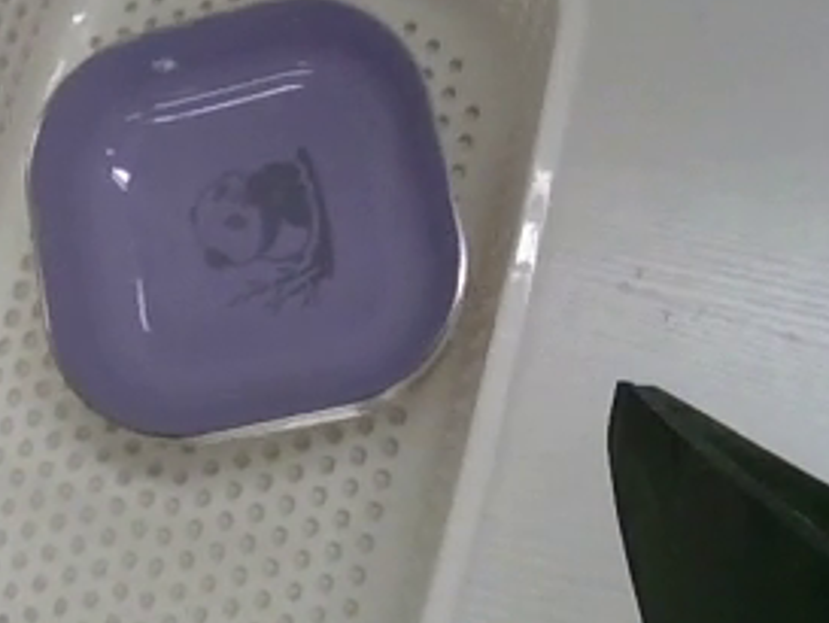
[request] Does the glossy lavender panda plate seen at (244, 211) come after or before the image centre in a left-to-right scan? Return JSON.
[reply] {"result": "before"}
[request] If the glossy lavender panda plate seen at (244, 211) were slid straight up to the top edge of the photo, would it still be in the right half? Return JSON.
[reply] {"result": "no"}
